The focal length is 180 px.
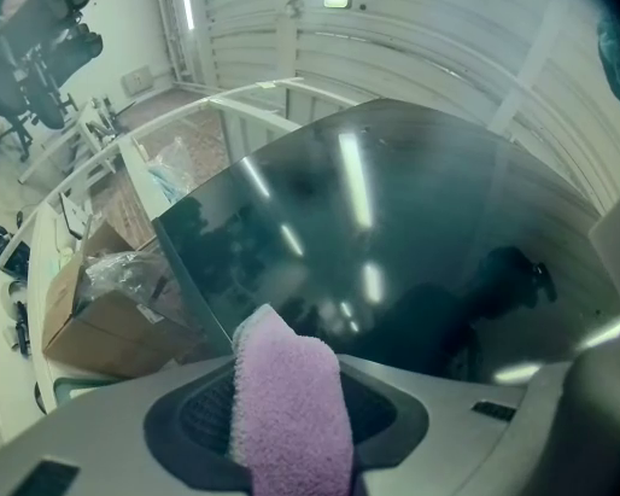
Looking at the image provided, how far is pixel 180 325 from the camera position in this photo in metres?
0.373

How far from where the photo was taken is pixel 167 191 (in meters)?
0.339

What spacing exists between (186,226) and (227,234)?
71 mm

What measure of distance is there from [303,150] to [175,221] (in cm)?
23.3

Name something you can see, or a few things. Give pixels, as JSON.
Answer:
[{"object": "cardboard box", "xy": [100, 317]}, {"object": "screen", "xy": [409, 239]}, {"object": "folded purple cloth", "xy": [288, 433]}]

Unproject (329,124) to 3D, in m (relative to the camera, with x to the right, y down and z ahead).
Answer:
(0.046, -0.259, 0.351)

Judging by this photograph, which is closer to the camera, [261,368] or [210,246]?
[261,368]

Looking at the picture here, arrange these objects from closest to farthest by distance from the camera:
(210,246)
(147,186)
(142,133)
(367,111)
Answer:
(210,246) → (147,186) → (367,111) → (142,133)

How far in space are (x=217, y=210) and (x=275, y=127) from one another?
443mm

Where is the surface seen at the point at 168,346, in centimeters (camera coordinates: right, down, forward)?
(-38.7, 27.0, 36.9)

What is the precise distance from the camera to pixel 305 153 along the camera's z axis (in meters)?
0.286

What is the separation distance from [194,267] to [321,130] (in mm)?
335

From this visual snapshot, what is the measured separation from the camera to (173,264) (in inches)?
7.24

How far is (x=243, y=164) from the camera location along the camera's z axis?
282 millimetres

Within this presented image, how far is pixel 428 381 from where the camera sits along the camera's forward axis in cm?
6.1

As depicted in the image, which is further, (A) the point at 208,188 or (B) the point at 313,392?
(A) the point at 208,188

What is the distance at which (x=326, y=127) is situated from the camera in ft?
1.131

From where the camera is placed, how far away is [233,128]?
73.3 cm
